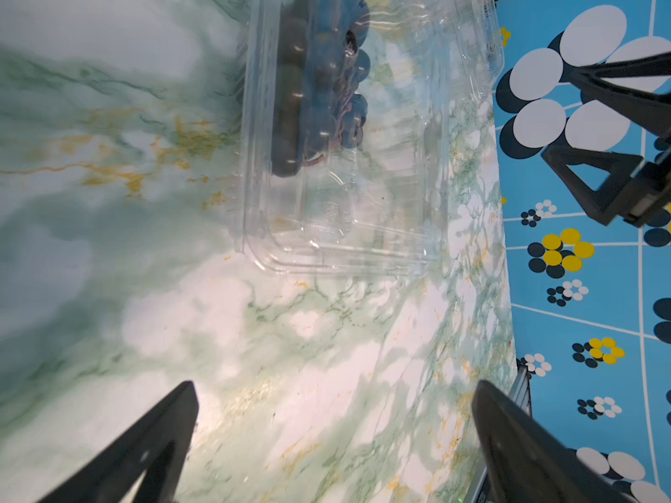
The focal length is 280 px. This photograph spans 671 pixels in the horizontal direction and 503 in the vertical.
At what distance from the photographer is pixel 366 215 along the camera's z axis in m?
0.234

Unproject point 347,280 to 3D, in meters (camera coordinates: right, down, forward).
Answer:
(0.010, 0.020, 0.218)

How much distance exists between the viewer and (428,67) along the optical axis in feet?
1.036

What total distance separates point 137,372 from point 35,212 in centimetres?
6.9

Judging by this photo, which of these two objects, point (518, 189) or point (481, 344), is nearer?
point (481, 344)

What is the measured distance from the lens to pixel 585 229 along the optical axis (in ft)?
1.675

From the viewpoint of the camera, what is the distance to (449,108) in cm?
36.0

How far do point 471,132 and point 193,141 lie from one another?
0.408 m

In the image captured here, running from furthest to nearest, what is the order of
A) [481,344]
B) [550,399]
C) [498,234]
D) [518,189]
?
[550,399], [518,189], [498,234], [481,344]

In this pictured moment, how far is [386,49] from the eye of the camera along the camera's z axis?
25.5cm

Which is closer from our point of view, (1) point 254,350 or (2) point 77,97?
(2) point 77,97

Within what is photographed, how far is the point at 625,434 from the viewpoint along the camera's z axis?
0.539 meters

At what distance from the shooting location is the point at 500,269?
513 millimetres

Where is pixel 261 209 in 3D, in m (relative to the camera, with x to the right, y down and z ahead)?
(-0.043, -0.024, 0.163)

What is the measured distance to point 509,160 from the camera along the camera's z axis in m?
0.563

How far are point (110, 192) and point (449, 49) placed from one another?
41.4 centimetres

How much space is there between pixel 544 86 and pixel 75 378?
0.698 metres

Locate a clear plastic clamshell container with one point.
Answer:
[349, 256]
